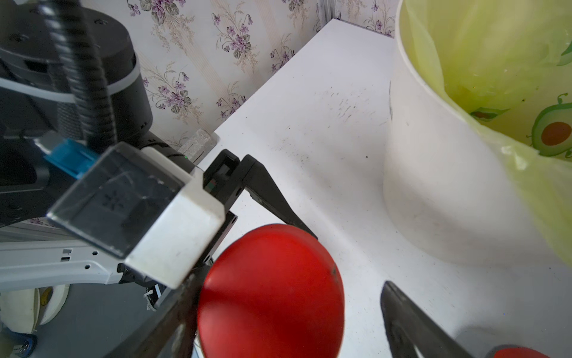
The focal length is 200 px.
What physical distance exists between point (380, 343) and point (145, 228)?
1.219 ft

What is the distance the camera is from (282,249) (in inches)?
3.63

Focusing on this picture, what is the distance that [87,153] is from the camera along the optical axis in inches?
3.40

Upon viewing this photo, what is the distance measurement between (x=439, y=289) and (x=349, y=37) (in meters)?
0.636

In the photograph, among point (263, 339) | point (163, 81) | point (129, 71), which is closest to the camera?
point (263, 339)

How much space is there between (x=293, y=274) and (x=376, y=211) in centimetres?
34.3

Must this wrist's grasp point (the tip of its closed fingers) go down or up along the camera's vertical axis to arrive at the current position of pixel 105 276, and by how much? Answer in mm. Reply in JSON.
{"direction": "down", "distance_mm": 86}

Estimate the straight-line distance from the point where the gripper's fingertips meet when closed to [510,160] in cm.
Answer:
12.2

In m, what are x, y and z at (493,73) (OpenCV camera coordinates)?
(0.258, -0.122, 0.250)

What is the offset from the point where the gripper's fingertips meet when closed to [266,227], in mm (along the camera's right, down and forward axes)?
(-11, -28, 4)

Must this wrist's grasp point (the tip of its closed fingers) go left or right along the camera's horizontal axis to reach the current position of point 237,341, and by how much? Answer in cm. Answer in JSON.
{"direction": "left", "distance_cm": 2.2}

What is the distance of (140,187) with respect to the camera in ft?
0.269

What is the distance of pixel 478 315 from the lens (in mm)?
289

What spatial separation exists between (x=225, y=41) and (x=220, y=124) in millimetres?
233

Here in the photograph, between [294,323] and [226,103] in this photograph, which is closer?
[294,323]

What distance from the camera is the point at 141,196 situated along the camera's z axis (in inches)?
3.24

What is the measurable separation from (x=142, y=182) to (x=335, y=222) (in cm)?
36.3

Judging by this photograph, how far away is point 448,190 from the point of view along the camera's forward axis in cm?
15.6

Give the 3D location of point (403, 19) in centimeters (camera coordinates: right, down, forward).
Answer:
(8.5, -10.8, 14.7)

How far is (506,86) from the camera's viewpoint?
0.836ft

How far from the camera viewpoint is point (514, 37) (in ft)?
0.719

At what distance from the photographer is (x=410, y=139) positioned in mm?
164

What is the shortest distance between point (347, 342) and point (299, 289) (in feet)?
1.046

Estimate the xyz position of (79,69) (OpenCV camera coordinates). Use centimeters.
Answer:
(-8.1, -3.9, 7.8)

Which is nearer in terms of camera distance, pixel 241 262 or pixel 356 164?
pixel 241 262

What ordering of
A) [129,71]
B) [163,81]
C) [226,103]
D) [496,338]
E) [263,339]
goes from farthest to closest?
[226,103] > [163,81] > [496,338] > [129,71] > [263,339]
